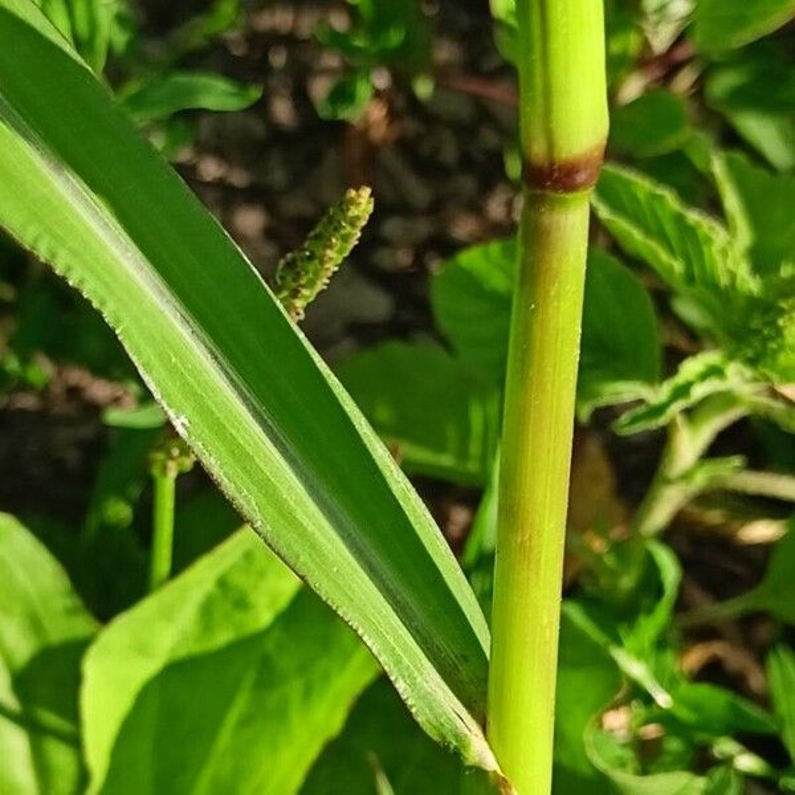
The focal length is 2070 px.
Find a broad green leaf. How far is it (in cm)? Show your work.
Position in the image: (603, 322)
Endpoints: (431, 288), (659, 354)
Size in the image = √((659 - 431)² + (354 - 288)²) = 237 px
Real size ≈ 2.5 cm
Distance from the camera = focal length × real size / size in the image = 2070 × 2.5 / 237 = 21.8 cm
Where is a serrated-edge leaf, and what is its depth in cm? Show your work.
Position in the image: (679, 245)
Endpoints: (602, 175), (747, 309)
Size in the image = √((747 - 602)² + (309 - 175)²) = 197 px
Real size ≈ 1.9 cm
Distance from the camera = focal length × real size / size in the image = 2070 × 1.9 / 197 = 20.0 cm
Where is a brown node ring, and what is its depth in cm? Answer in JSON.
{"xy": [565, 172], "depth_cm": 14.1}
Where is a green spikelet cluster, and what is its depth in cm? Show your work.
Position in the image: (322, 252)
Endpoints: (282, 305), (369, 188)
Size in the image = √((369 - 282)² + (305 - 188)²) = 146 px
Real size ≈ 1.2 cm
Distance from the camera = focal length × real size / size in the image = 2070 × 1.2 / 146 = 17.0 cm
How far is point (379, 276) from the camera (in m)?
0.282
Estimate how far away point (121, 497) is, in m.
0.242
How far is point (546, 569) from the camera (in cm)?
15.8
